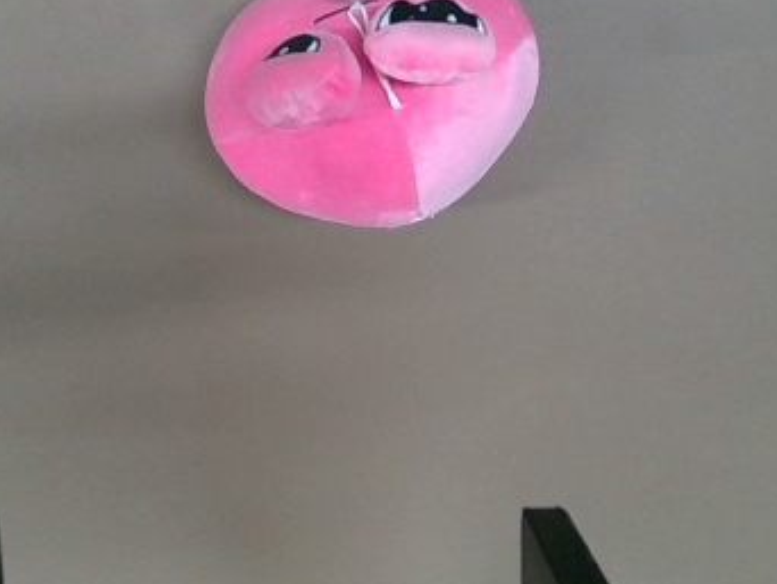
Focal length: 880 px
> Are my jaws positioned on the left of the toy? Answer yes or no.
Yes
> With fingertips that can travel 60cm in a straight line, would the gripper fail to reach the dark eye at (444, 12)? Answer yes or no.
No
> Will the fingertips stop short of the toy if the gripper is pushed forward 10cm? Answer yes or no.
Yes
